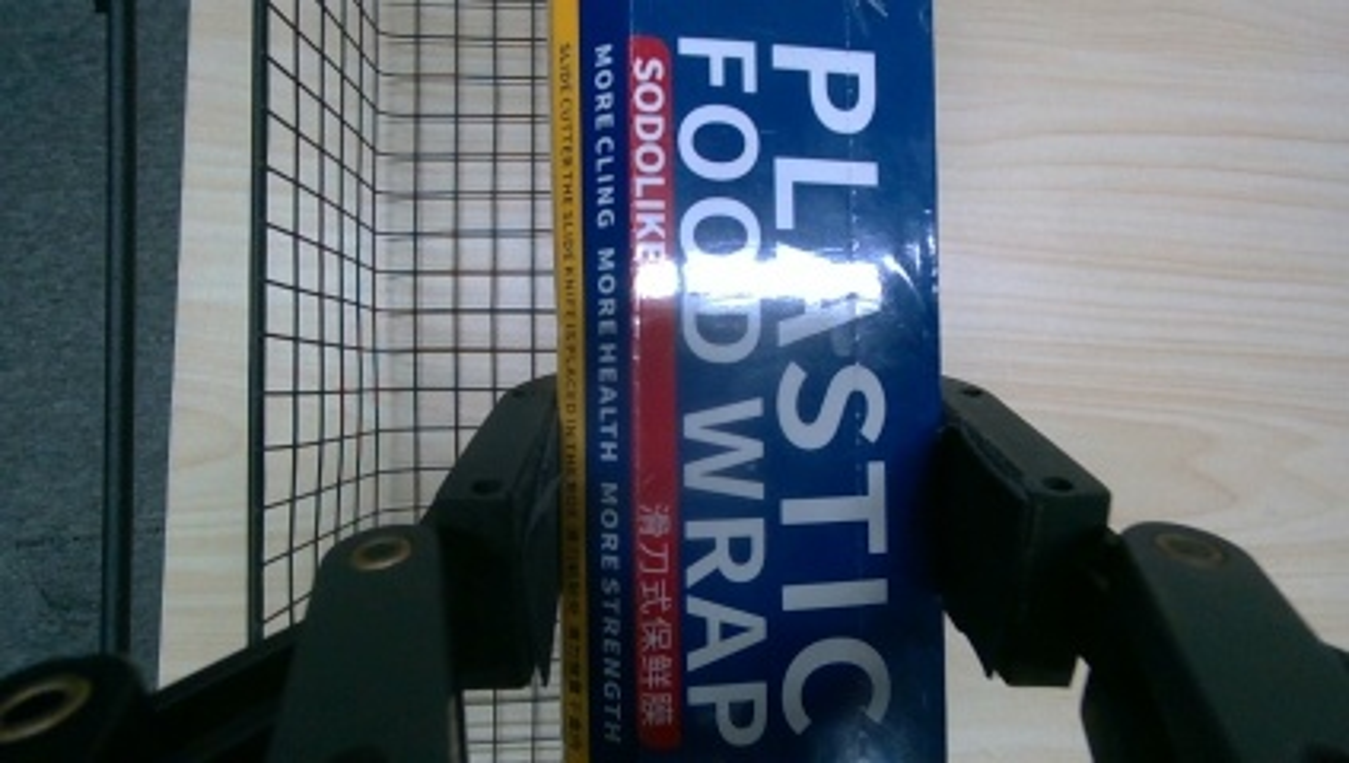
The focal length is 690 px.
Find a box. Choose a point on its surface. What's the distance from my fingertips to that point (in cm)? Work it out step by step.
Where the fingertips would meet: pixel (733, 427), depth ≈ 11.4 cm
Box: pixel (746, 163), depth ≈ 8.5 cm
Forward = object depth − fingertip depth = 8.5 − 11.4 = -2.9 cm
Right of the fingertips ≈ -0.1 cm
Down from the fingertips ≈ -3.4 cm
Total distance = √(forward² + right² + down²) = √((-2.9)² + (-0.1)² + (-3.4)²) = 4.5 cm
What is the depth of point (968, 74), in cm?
24.6
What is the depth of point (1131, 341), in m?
0.250
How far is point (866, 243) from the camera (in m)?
0.087
